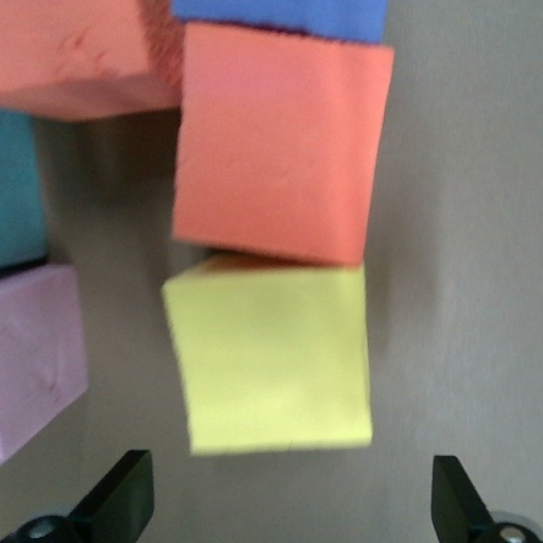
If this photo were turned upside down, which would then appear higher in it: the purple block at (x=5, y=337) or the orange block at (x=286, y=109)?

the purple block

For someone opposite the camera, to bring the purple block at (x=5, y=337) closer to the orange block at (x=286, y=109), should I say move it to your right or left?

left

For someone facing the camera, would it be right to tell them the purple block at (x=5, y=337) is on their left compared to the orange block at (x=286, y=109)?

no

If the items were numbered upward starting from the bottom of the picture, which of the orange block at (x=286, y=109) or the yellow block at (x=269, y=334) gets the smaller number?

the yellow block

